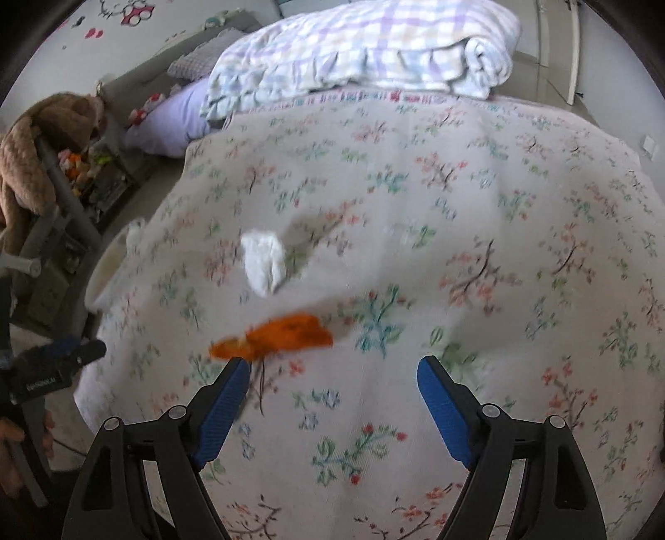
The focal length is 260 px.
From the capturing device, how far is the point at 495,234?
15.7cm

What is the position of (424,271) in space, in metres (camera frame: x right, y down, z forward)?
(0.059, -0.013, 0.160)

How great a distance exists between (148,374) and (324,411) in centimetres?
16.4

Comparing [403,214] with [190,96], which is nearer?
[403,214]

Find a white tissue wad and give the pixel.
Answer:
(263, 262)

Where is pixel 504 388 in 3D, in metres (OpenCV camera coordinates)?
(0.095, 0.054, 0.113)

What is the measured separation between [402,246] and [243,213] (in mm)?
159

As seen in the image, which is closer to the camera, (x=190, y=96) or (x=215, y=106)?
(x=215, y=106)

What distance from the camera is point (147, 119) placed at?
2.659 feet

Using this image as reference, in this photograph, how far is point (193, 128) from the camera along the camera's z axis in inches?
26.62

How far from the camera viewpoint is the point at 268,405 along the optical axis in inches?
5.62

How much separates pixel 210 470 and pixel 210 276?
0.158 m

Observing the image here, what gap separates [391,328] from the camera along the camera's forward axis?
0.487 ft

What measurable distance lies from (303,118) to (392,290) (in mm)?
310

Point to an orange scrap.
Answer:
[283, 332]

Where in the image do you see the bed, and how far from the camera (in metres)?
(478, 208), 0.170 metres

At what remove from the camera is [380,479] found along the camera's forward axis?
108 mm

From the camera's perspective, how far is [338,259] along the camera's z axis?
18.2 centimetres

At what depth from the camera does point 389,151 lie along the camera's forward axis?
9.11 inches

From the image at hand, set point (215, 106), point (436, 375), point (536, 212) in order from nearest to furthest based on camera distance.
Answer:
point (436, 375) → point (536, 212) → point (215, 106)
